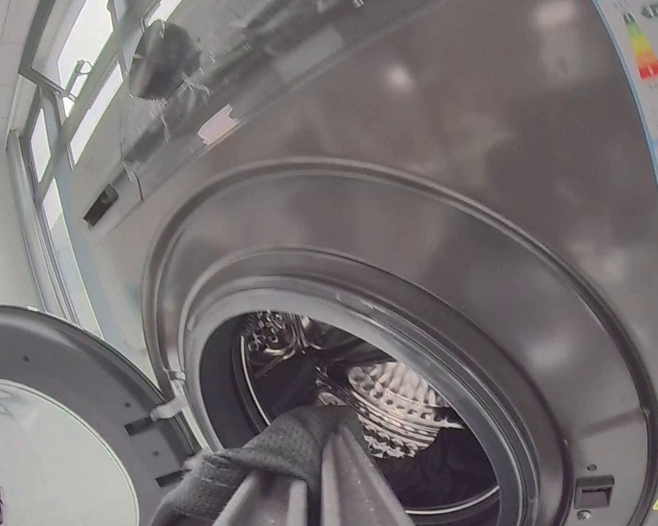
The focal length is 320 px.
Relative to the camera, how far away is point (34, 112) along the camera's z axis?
236.7cm

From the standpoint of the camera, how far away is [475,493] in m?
0.28

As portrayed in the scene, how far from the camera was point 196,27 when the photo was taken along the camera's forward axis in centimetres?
16.0

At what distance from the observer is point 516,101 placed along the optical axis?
3.97 inches

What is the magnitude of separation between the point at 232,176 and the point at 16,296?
4.10 meters

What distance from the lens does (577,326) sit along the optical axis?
0.11m

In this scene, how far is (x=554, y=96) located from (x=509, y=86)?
0.056ft

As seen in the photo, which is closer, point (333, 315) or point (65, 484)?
point (333, 315)

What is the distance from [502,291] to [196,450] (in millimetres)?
388

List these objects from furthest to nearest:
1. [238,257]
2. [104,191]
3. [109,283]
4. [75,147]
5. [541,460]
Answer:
[75,147] > [109,283] > [104,191] > [238,257] > [541,460]

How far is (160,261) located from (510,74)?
0.29m

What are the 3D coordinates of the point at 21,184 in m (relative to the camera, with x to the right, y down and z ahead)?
(-3.479, -0.871, 2.598)

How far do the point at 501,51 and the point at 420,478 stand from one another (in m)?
0.44

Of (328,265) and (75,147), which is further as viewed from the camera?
(75,147)

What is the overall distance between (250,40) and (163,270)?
0.692 ft

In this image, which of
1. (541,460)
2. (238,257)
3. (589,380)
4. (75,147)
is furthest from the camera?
(75,147)

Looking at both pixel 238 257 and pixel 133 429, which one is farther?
pixel 133 429

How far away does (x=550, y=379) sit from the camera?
12.9 cm

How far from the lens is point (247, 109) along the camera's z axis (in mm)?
162

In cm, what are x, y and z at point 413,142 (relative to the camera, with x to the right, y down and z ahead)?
(3.6, -5.0, 12.6)

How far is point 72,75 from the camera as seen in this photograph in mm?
1586

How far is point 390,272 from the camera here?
159 millimetres

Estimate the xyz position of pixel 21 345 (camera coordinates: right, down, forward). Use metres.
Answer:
(-0.335, 0.095, 0.252)
